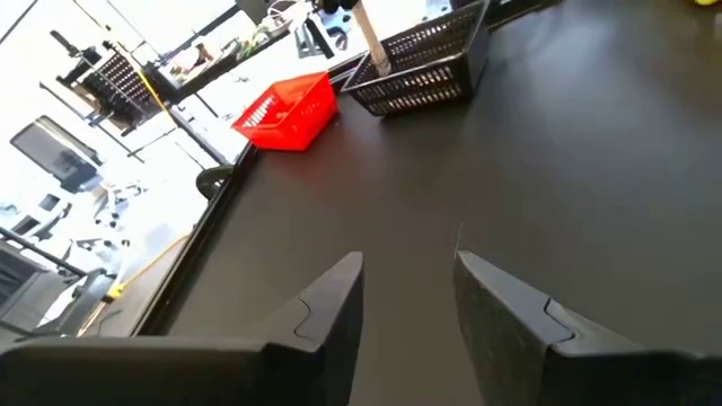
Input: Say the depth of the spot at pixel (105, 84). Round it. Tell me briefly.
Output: Relative to the camera, the spot at pixel (105, 84) sits at a depth of 201 cm.
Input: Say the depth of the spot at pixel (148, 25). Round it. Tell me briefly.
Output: Relative to the camera, the spot at pixel (148, 25) sits at a depth of 307 cm.
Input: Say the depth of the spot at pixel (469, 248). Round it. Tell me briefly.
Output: Relative to the camera, the spot at pixel (469, 248) sits at a depth of 26 cm.
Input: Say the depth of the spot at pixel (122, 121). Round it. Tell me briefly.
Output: Relative to the camera, the spot at pixel (122, 121) sits at a depth of 233 cm.
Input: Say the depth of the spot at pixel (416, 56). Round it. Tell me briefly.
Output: Relative to the camera, the spot at pixel (416, 56) sits at a depth of 47 cm.
